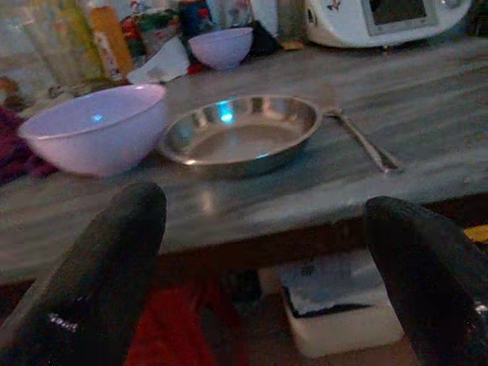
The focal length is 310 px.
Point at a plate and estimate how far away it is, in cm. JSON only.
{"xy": [240, 137], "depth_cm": 32.0}
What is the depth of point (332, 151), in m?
0.272
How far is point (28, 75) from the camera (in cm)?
67.5
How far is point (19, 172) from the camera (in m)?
0.342
